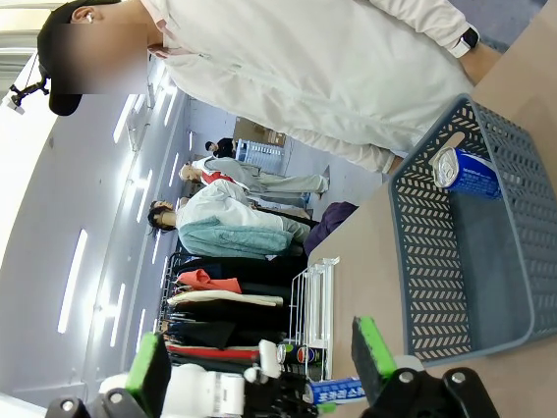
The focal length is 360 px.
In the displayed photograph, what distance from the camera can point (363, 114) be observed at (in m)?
0.674

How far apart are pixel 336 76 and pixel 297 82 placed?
0.246 ft

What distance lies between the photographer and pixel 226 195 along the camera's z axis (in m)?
2.239

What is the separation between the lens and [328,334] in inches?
39.17

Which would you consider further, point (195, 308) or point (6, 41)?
point (6, 41)

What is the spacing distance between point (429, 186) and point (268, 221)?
1.718 m

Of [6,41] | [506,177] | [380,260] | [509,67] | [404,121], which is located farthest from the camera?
[6,41]

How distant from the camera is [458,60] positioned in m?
0.602

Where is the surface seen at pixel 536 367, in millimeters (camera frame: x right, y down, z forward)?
(324, 196, 327)

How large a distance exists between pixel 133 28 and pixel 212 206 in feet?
5.400

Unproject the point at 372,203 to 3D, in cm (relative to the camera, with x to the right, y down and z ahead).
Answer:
(24.4, -1.4, 90.0)

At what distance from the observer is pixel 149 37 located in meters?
0.604

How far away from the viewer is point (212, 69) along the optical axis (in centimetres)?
65.0

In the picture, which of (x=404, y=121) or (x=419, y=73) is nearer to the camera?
(x=419, y=73)

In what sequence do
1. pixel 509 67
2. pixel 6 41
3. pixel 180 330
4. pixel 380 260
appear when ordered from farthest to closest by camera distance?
pixel 6 41, pixel 180 330, pixel 380 260, pixel 509 67

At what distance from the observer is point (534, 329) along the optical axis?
0.269 meters

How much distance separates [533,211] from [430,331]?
0.223 metres

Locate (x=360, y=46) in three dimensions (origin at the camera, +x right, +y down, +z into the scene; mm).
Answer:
(148, -292, 585)

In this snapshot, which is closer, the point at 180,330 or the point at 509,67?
the point at 509,67

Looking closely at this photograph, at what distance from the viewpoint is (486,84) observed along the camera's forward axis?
1.675 feet

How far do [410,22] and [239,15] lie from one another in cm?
30.5

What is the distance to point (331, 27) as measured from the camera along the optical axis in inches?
22.37

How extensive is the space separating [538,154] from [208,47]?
575 millimetres
